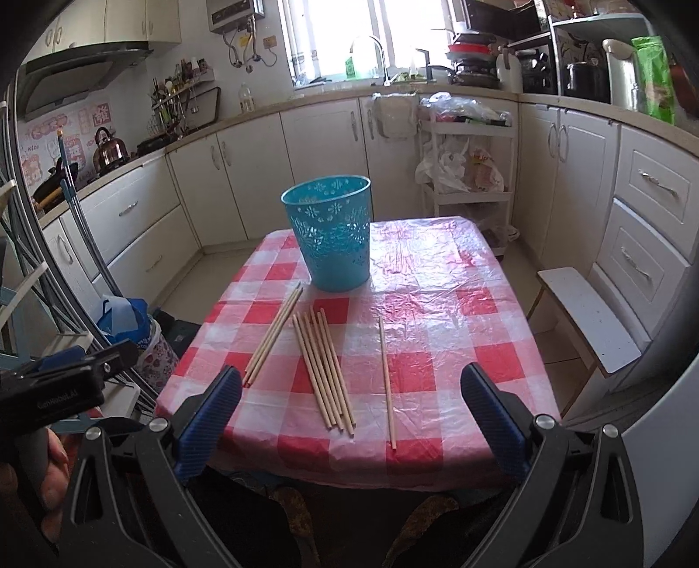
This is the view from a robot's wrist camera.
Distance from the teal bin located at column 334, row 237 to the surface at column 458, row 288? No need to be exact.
8 in

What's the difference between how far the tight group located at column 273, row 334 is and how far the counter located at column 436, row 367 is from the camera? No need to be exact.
3 in

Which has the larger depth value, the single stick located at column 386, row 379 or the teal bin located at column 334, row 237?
The teal bin

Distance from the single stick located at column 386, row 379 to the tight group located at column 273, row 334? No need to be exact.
7 in

